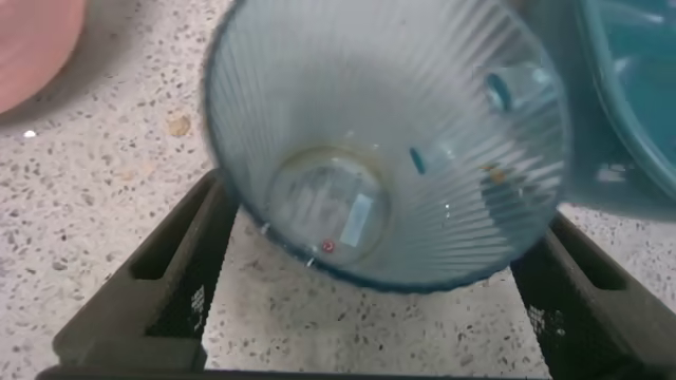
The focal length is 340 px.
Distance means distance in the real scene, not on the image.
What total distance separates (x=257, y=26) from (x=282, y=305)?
119 mm

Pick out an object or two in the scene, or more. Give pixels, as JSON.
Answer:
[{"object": "cup", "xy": [386, 137]}]

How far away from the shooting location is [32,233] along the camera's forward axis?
0.148m

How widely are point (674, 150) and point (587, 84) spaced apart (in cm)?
15.6

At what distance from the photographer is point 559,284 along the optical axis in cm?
8.3

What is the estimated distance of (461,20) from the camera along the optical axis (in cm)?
9.6

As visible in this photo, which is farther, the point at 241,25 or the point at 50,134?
the point at 50,134

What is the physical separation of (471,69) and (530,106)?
0.84 inches

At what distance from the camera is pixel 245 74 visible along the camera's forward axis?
0.295 ft

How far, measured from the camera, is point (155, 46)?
0.601ft

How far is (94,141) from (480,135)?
0.171 meters

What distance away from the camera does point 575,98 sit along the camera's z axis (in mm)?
142

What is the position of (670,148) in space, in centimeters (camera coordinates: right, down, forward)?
(22.3, -3.0, 22.6)

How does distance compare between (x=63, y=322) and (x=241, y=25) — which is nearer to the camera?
(x=241, y=25)

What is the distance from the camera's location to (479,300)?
176mm

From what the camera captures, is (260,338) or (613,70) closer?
(613,70)

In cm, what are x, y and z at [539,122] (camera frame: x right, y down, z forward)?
(5.4, -1.9, 9.0)

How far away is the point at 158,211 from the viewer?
160 millimetres
